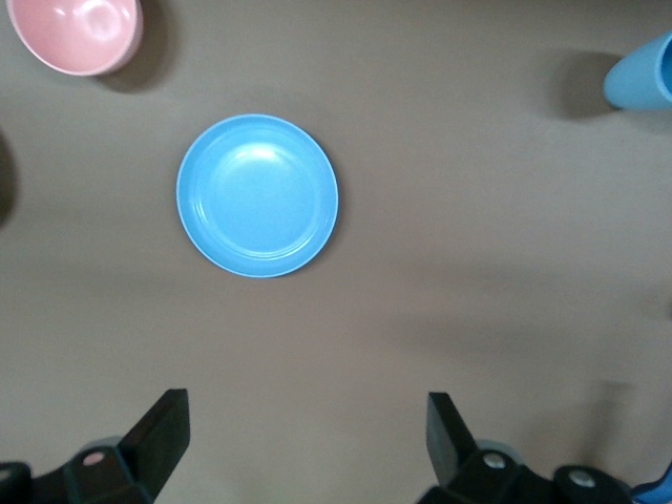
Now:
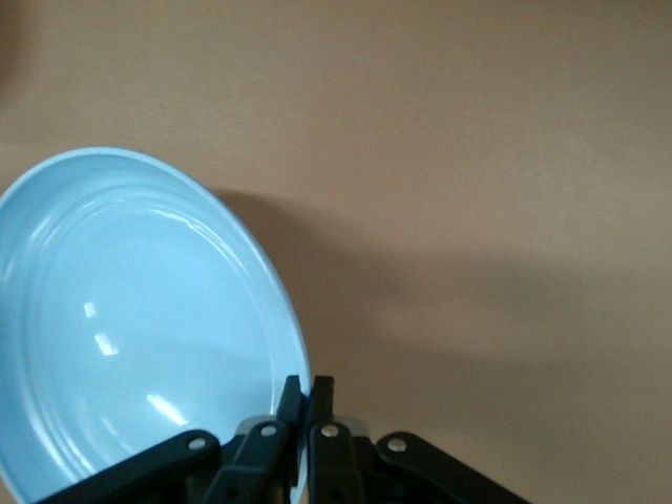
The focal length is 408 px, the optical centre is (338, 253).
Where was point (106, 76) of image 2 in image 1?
[218, 61]
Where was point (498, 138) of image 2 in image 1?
[415, 85]
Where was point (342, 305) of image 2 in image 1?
[340, 175]
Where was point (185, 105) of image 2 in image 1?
[258, 75]
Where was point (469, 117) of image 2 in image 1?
[400, 75]
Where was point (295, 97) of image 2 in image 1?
[313, 68]
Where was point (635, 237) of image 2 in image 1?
[488, 134]
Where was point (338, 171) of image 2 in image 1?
[335, 106]
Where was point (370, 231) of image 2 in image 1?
[352, 136]
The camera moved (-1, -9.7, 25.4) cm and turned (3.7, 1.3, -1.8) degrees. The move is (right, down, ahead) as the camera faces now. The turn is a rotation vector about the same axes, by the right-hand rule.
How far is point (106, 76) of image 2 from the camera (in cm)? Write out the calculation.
Same point in image 1: (218, 61)
Lens distortion: small
With the camera's turn undone = (218, 61) rotated by (-3.7, -1.3, 1.8) degrees = (217, 87)
Parallax in x = 217 - 106 = 111 px
Pixels from centre = 217 - 338 = -121 px
Depth = (focal length * move right - pixels from centre * move ahead) / parallax = (408 * (-1) - (-121) * 25.4) / 111 = (-408 - (-3073.4)) / 111 = 2665.4 / 111 = 24.0 cm
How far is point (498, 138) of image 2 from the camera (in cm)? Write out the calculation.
Same point in image 1: (415, 85)
Lens distortion: small
With the camera's turn undone = (415, 85) rotated by (-3.7, -1.3, 1.8) degrees = (408, 118)
Parallax in x = 408 - 498 = -90 px
Pixels from centre = 408 - 338 = 70 px
Depth = (focal length * move right - pixels from centre * move ahead) / parallax = (408 * (-1) - 70 * 25.4) / (-90) = (-408 - 1778) / (-90) = -2186 / (-90) = 24.3 cm
